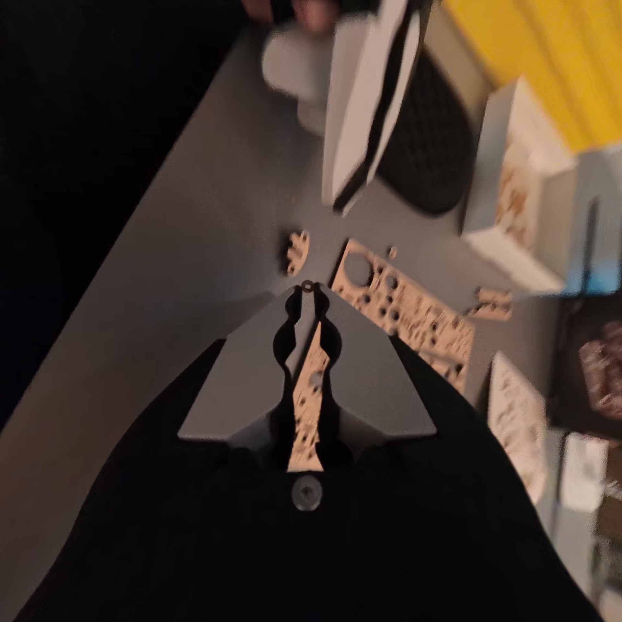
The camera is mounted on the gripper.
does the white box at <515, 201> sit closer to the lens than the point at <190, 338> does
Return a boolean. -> false
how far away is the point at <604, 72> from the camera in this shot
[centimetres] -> about 27 centimetres
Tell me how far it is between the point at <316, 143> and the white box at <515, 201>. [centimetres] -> about 30 centimetres
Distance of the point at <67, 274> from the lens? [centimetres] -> about 20 centimetres
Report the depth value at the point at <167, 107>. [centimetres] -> about 23 centimetres
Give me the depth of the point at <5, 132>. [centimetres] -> about 19 centimetres
